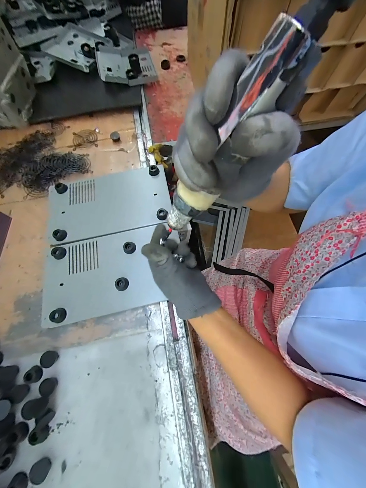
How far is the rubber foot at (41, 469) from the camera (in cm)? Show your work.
Endpoints: (47, 457), (32, 484)
Real size ≈ 4.5 cm
Size in the image = sqrt((47 - 32)^2 + (484 - 457)^2) = 31 px
Focal length ≈ 170 px
Depth = focal length * real size / size in the image = 170 * 4.5 / 31 = 24.7 cm
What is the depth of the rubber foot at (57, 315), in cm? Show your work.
Endpoints: (49, 315), (66, 315)
Real size ≈ 3.1 cm
Size in the image = 66 - 49 = 17 px
Depth = focal length * real size / size in the image = 170 * 3.1 / 17 = 31.0 cm
